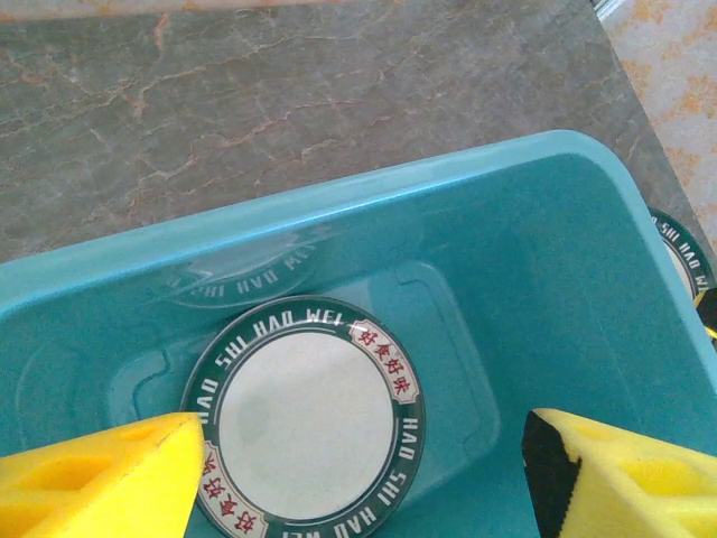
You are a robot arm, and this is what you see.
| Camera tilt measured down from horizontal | 65° |
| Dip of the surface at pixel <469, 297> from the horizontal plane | 90° |
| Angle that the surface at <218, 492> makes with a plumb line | 67° |
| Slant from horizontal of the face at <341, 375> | 2° |
